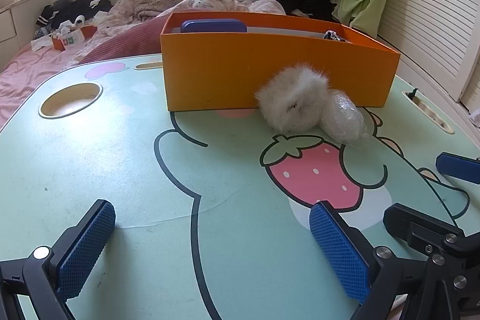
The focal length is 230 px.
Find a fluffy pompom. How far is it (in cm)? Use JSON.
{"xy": [292, 99], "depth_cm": 15.6}
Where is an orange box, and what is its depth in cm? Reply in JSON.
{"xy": [211, 70], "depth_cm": 17.5}
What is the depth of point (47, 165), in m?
0.14
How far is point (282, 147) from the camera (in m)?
0.16
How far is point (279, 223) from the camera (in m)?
0.11
